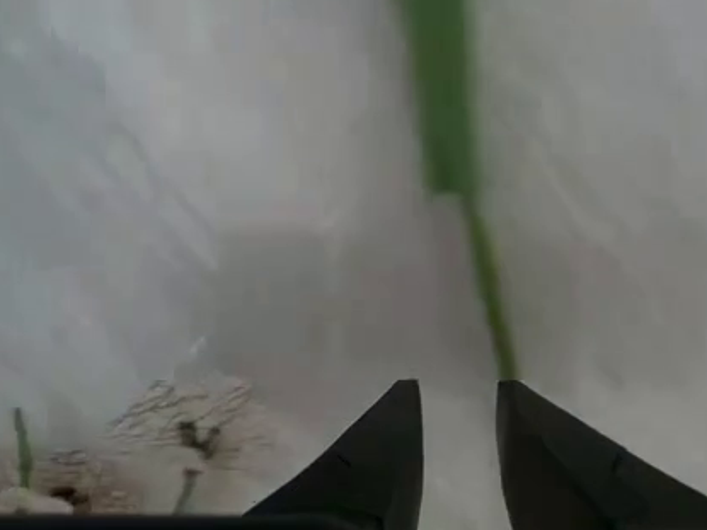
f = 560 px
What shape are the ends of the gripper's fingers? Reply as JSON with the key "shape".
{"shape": "tapered, roughly triangular"}
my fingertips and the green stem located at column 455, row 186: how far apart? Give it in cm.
around 4.3 cm
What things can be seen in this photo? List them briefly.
Two dark gripper fingers, a green strip with a thin stem, a pale surface, and brown-marked pale material with small stem-like bits.
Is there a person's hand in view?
No, none is visible.
